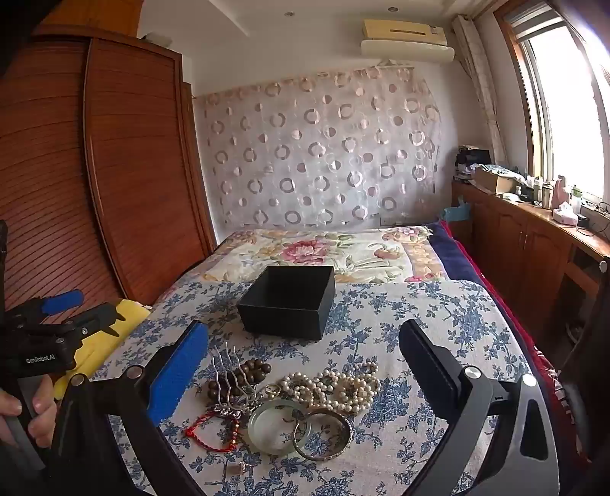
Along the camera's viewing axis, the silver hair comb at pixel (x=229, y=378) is 0.26 metres out.
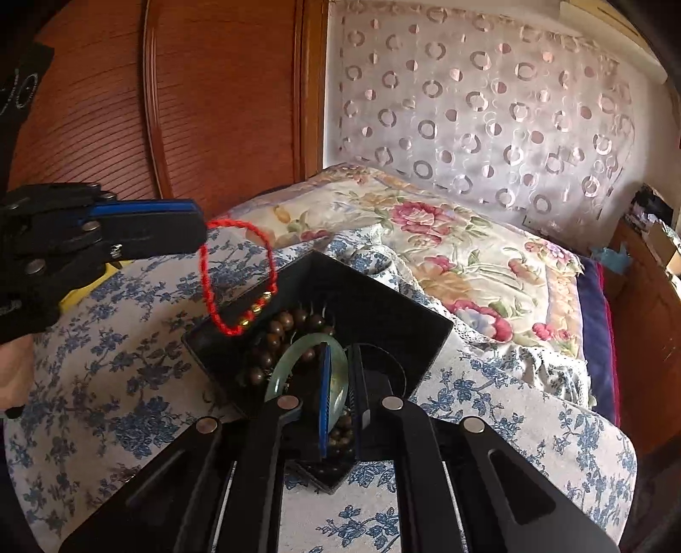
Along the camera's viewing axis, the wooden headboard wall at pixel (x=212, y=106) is 0.70 metres out.
